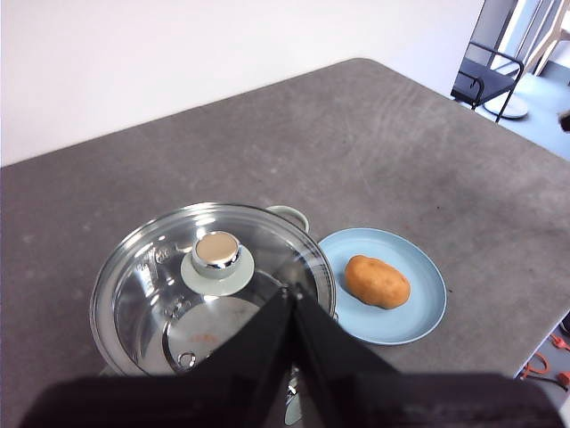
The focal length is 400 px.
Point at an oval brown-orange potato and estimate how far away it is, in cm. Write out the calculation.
Position in the image: (377, 283)
Edge pixels: (345, 266), (406, 300)
Size in pixels = sqrt((406 - 345)^2 + (300 - 266)^2) = 70 px
Physical size ≈ 9.2 cm
Depth = focal length * physical size / size in pixels = 400 * 9.2 / 70 = 52.6 cm
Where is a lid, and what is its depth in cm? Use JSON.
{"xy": [210, 287], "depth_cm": 37.6}
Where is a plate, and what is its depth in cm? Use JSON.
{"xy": [403, 325], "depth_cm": 55.5}
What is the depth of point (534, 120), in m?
2.787
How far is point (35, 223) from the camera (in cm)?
63.6
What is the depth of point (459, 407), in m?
0.052
